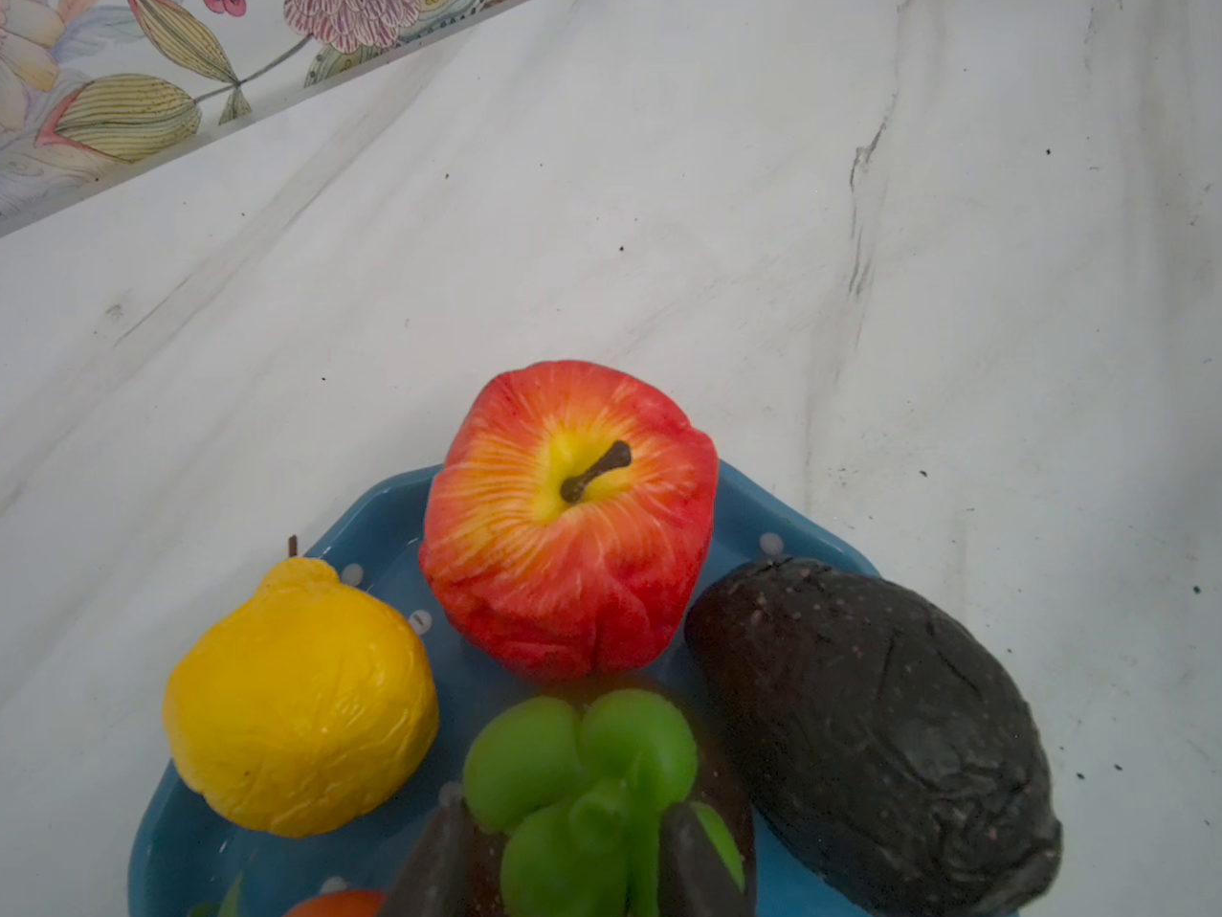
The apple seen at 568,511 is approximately 6 cm in width.
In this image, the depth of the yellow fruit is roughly 12 cm.
